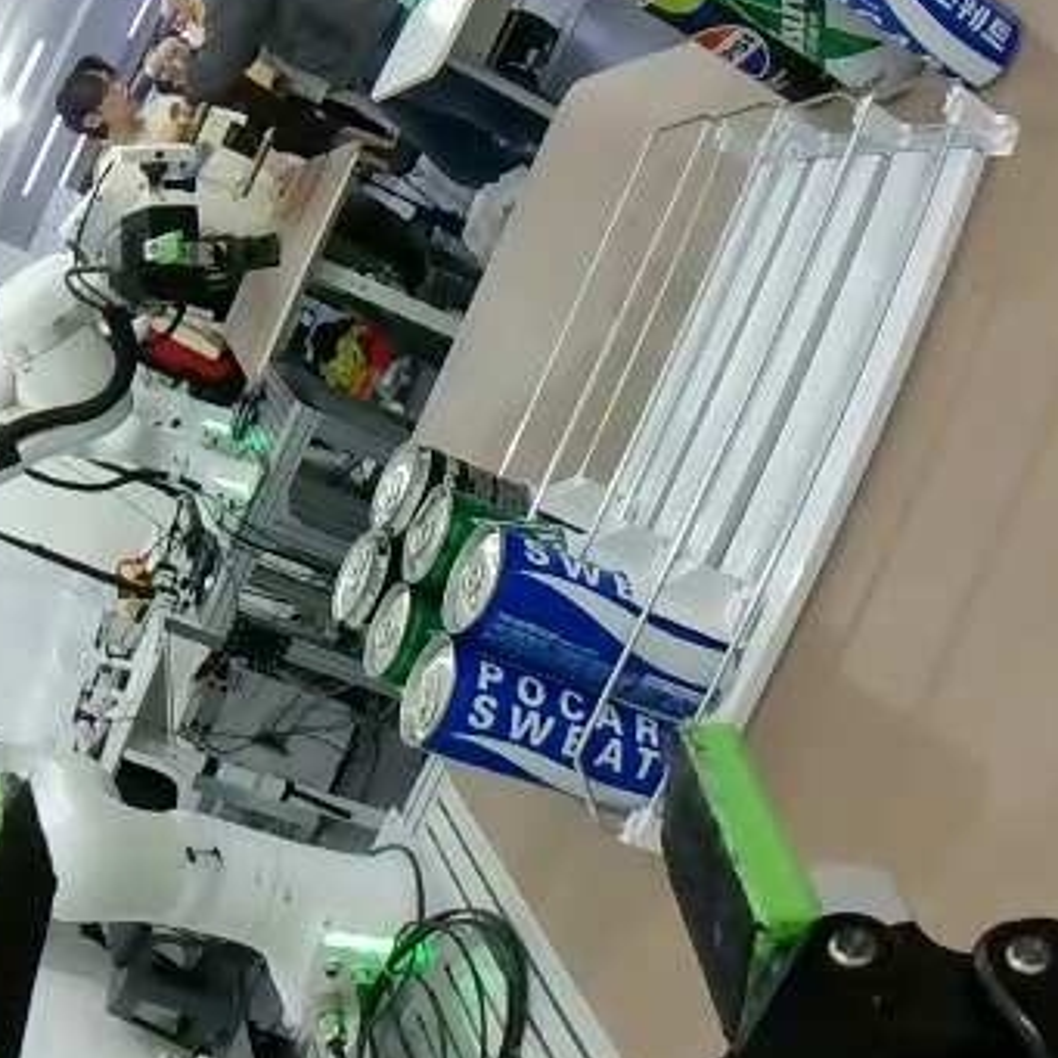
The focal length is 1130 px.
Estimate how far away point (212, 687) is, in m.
3.461
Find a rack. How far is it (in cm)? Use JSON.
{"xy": [721, 504], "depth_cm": 57.7}
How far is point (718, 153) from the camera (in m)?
0.737
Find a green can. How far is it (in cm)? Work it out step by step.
Position in the image: (404, 628)
Edges: (379, 680), (422, 594)
Size in the image = sqrt((422 - 379)**2 + (680 - 594)**2) = 96 px
Physical size ~ 4.8 cm
Depth = focal length * physical size / size in the image = 1130 * 4.8 / 96 = 56.5 cm
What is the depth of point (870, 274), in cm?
52.0
